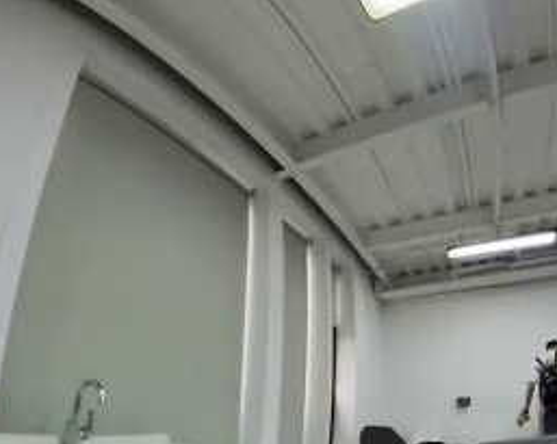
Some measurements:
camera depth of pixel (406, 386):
423 cm.
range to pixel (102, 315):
119 cm.
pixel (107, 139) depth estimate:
151 cm.
